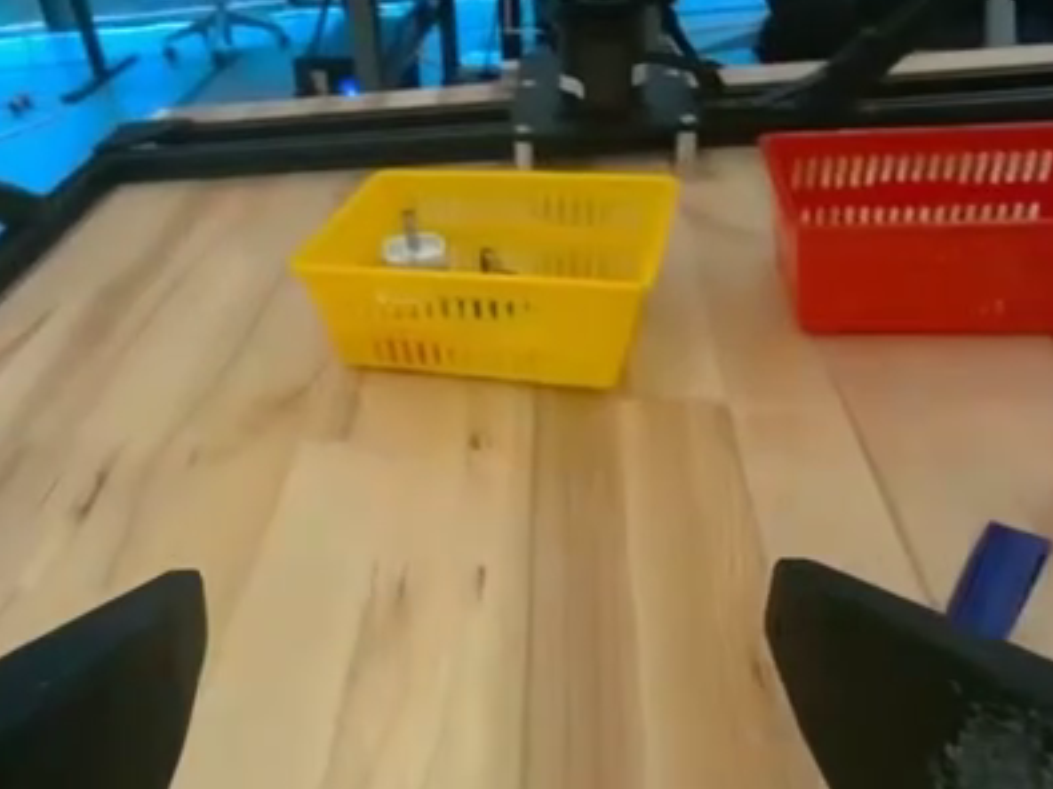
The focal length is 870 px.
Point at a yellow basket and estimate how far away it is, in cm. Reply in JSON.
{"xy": [529, 318], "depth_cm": 35.4}
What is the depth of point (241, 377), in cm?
41.4
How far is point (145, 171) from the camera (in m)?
0.65
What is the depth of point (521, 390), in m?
0.38
